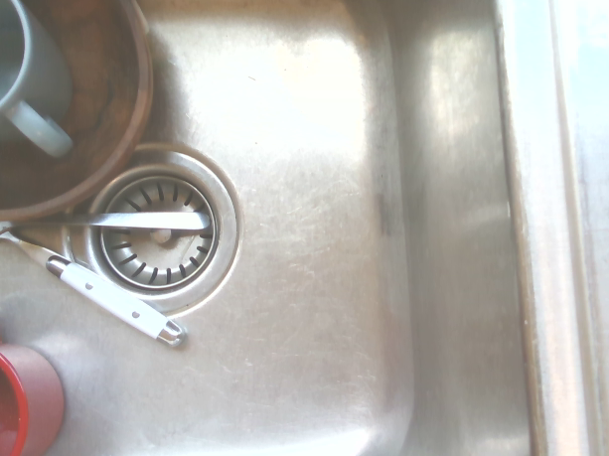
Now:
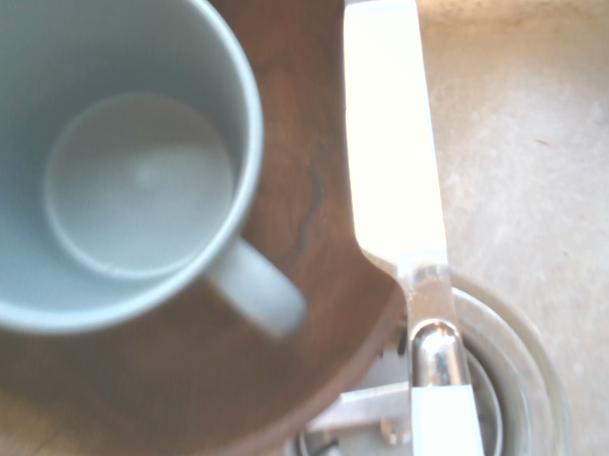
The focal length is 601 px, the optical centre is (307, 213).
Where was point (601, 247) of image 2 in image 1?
[275, 141]
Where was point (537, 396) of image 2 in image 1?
[229, 218]
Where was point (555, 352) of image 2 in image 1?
[242, 195]
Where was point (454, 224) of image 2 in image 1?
[197, 121]
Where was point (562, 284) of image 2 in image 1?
[251, 159]
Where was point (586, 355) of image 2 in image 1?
[258, 198]
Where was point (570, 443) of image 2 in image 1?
[243, 243]
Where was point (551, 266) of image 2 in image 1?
[247, 149]
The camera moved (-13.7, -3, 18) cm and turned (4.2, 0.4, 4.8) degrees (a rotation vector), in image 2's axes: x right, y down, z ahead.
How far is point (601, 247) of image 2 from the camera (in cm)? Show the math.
In image 1: (275, 141)
Lens distortion: small
Corrected for the turn = (275, 141) rotated by (-4.2, -0.4, -4.8) degrees = (267, 188)
Disparity in x = 267 - 601 = -334 px
Pixels from centre = 267 - 307 = -40 px
Depth = (focal length * move right - pixels from centre * move ahead) / disparity = (601 * (-13.7) - (-40) * 18) / (-334) = (-8233.7 - (-720)) / (-334) = -7513.7 / (-334) = 22.5 cm
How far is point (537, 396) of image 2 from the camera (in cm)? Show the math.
In image 1: (229, 218)
Lens distortion: small
Corrected for the turn = (229, 218) rotated by (-4.2, -0.4, -4.8) degrees = (227, 269)
Disparity in x = 227 - 537 = -310 px
Pixels from centre = 227 - 307 = -80 px
Depth = (focal length * move right - pixels from centre * move ahead) / disparity = (601 * (-13.7) - (-80) * 18) / (-310) = (-8233.7 - (-1440)) / (-310) = -6793.7 / (-310) = 21.9 cm
